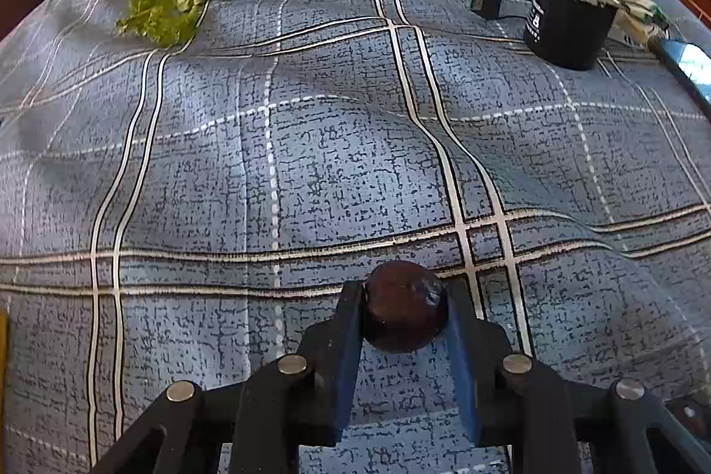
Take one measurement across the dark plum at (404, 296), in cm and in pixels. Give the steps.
Actual size: about 2.9 cm
Opposite edges: (403, 352), (405, 260)
Size in the image = sqrt((405 - 403)^2 + (352 - 260)^2) = 92 px
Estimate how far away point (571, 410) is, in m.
0.061
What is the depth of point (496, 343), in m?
0.087
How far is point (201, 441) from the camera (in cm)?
5.6
